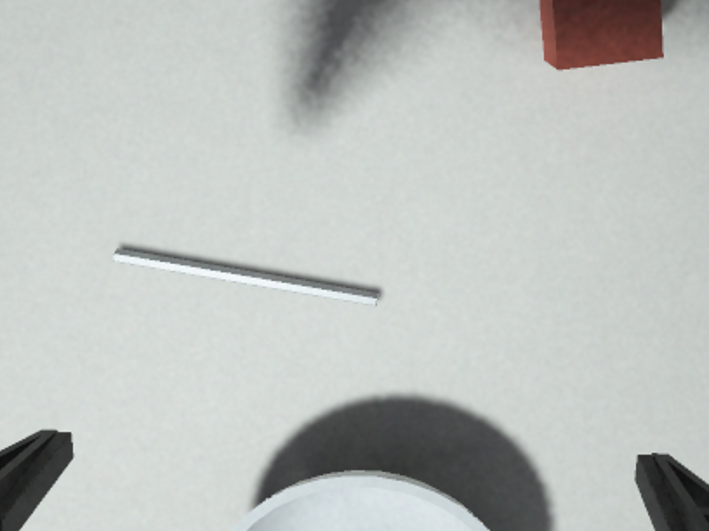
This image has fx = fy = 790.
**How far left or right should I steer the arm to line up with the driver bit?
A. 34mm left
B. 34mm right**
A. 34mm left

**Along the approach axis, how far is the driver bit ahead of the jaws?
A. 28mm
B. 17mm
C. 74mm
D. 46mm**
C. 74mm

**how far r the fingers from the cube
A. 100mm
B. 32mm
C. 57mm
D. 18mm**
A. 100mm

